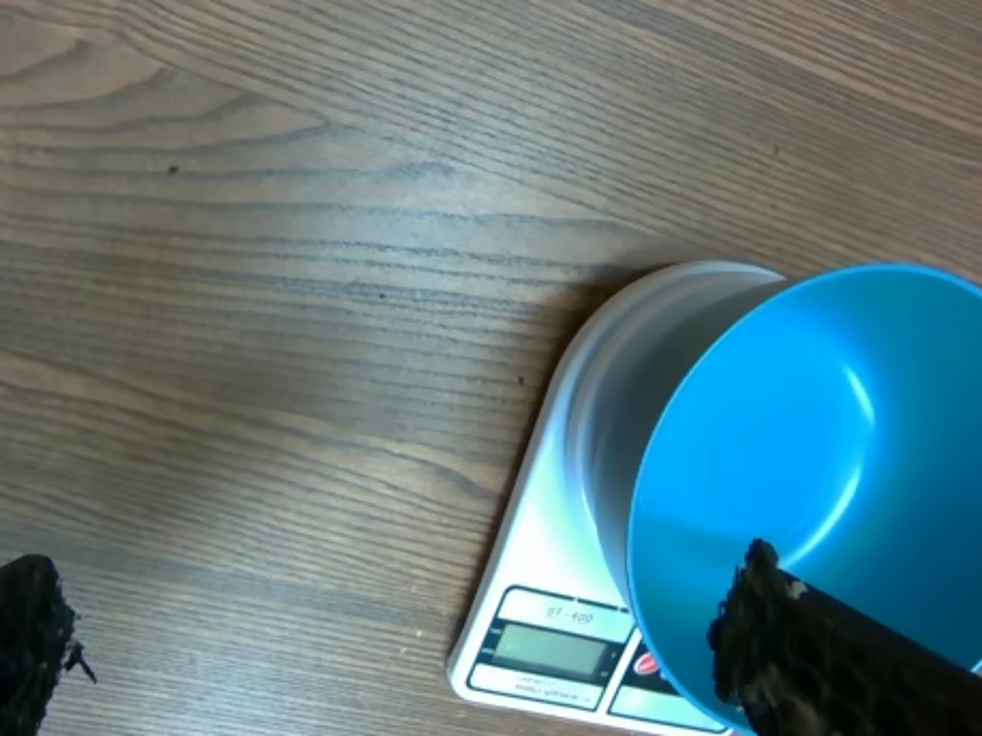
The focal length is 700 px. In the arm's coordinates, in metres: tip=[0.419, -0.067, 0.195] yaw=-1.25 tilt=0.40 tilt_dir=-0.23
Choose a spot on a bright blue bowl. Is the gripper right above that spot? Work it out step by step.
Bright blue bowl: pixel (861, 439)
Where the gripper would land: (303, 376)
Error right in the image ≈ 0.231 m
Error up in the image ≈ -0.026 m
Image right, in the arm's axes = (cos(yaw), sin(yaw)) = (cos(-1.25), sin(-1.25)) = (0.315, -0.949)
Image up, in the arm's axes = (-sin(yaw), cos(yaw)) = (0.949, 0.315)
Move = error right × image right + error up × image up = 0.231 × (0.315, -0.949) + (-0.026) × (0.949, 0.315) = (0.048, -0.227) m
New position = tip + move = (0.419, -0.067) + (0.048, -0.227) = (0.467, -0.294) m
Length of the move = √(0.048² + (-0.227)²) = 0.232 m
Lined up (within 0.02 m)? 0.232 ≥ 0.02, so no
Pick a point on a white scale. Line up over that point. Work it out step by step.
White scale: pixel (550, 657)
Where the gripper would land: (303, 376)
Error right in the image ≈ 0.107 m
Error up in the image ≈ -0.128 m
Image right, in the arm's axes = (cos(yaw), sin(yaw)) = (cos(-1.25), sin(-1.25)) = (0.315, -0.949)
Image up, in the arm's axes = (-sin(yaw), cos(yaw)) = (0.949, 0.315)
Move = error right × image right + error up × image up = 0.107 × (0.315, -0.949) + (-0.128) × (0.949, 0.315) = (-0.088, -0.142) m
New position = tip + move = (0.419, -0.067) + (-0.088, -0.142) = (0.331, -0.209) m
Length of the move = √((-0.088)² + (-0.142)²) = 0.167 m
Already lined up (within 0.02 m)? 0.167 ≥ 0.02, so no
